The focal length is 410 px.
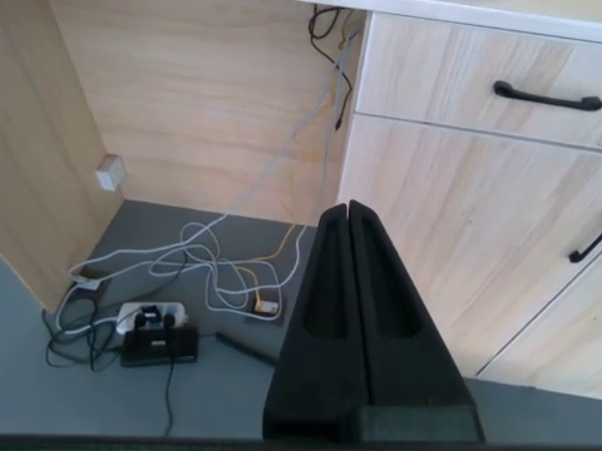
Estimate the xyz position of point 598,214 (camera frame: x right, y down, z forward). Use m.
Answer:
(0.445, -0.016, 0.598)

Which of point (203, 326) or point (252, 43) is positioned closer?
point (252, 43)

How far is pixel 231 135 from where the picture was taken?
1.22 m

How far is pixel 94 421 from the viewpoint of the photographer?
3.397 feet

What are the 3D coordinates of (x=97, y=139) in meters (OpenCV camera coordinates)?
(-0.611, -0.258, 1.282)

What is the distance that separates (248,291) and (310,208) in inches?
13.43

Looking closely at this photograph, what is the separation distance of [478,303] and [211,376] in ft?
2.33

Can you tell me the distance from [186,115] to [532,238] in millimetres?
941

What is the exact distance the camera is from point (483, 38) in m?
0.44

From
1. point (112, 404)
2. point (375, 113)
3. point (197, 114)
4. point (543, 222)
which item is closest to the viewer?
point (375, 113)

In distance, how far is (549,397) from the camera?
1.12m

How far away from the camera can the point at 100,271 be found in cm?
130.7

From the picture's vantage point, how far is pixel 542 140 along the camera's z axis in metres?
0.52

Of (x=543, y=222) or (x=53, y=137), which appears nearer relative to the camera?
(x=543, y=222)

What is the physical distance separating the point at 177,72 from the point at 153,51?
7.0 centimetres

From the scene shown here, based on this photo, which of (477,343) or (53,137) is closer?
(477,343)

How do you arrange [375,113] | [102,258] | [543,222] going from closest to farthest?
[375,113] < [543,222] < [102,258]

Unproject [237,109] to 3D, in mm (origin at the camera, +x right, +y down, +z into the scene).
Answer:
(-170, -316, 1147)

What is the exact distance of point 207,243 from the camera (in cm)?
138.4

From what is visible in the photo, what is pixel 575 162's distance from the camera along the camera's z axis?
1.759 feet

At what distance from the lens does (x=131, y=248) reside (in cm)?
136.0

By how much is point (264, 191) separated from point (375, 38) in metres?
0.93

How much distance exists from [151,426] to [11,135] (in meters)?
0.76
